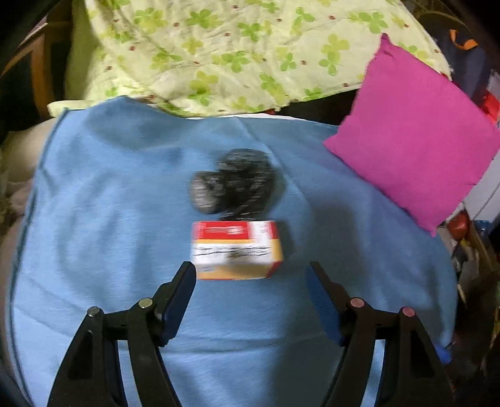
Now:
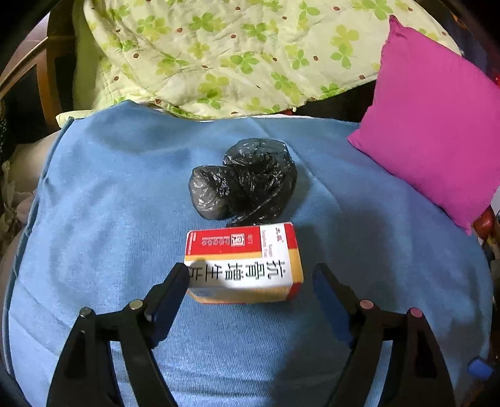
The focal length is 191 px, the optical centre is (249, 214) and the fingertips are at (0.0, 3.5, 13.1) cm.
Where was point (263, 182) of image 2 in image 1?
[248, 185]
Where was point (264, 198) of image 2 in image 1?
[248, 198]
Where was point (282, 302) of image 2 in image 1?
[264, 278]
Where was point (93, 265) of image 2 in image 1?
[101, 253]
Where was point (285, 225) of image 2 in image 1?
[270, 222]
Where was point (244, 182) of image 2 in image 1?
[233, 184]
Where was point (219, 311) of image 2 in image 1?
[215, 285]
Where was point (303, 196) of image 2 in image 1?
[279, 196]
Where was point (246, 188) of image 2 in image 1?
[235, 190]
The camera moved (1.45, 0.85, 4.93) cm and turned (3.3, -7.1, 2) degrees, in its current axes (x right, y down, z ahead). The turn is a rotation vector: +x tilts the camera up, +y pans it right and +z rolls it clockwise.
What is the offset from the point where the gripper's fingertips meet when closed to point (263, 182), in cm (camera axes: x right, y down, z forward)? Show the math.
Same point in image 1: (248, 185)
Lens distortion: small
Without the rotation = (248, 185) rotated by (-3.3, 7.1, -2) degrees = (271, 196)
Parallax in y = 196 − 182 = 14 px
Pixels from centre = 196 − 214 = -18 px
Depth = (focal length × move down − pixels from centre × move ahead) ÷ parallax = (191 × 0.85 − (-18) × 4.93) ÷ 14 = (162.35 − (-88.74)) ÷ 14 = 251.09 ÷ 14 = 17.9 cm
Right of the camera = (x − centre x) × depth ÷ focal length = (263 − 249) × 17.9 ÷ 191 = 1.3 cm
Down from the camera = (y − centre y) × depth ÷ focal length = (182 − 214) × 17.9 ÷ 191 = -3.0 cm
From the fingertips = (right, down, depth) − fingertips = (1.3, -3.0, 17.9) − (0.0, 3.5, 13.1) = (1.3, -6.5, 4.8) cm
Would the fingertips close on that exact spot? no
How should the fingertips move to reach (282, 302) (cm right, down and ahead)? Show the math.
Same point in image 1: (264, 278)
Lens distortion: too large to triangulate
Estimated depth ≈ 14.7 cm
Right of the camera ≈ 2.7 cm
Down from the camera ≈ 7.4 cm
From the fingertips = (right, down, depth) − fingertips = (2.7, 7.4, 14.7) − (0.0, 3.5, 13.1) = (2.7, 3.9, 1.6) cm
Would the fingertips close on that exact spot? no
